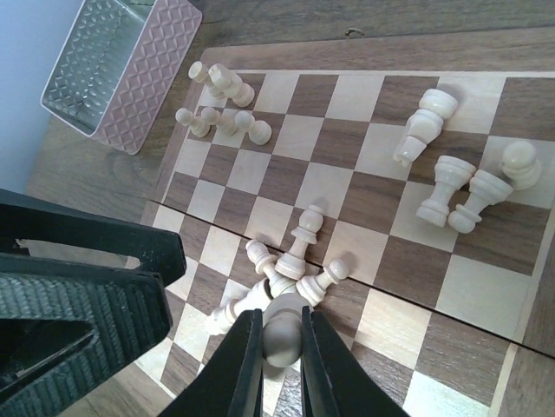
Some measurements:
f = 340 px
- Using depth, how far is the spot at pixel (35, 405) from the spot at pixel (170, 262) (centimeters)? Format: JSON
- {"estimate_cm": 5.3}
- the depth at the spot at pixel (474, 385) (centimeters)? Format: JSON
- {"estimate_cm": 14.2}
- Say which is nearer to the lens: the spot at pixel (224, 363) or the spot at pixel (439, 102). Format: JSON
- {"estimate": "spot at pixel (224, 363)"}
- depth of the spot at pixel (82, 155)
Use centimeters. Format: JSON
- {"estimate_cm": 43.3}
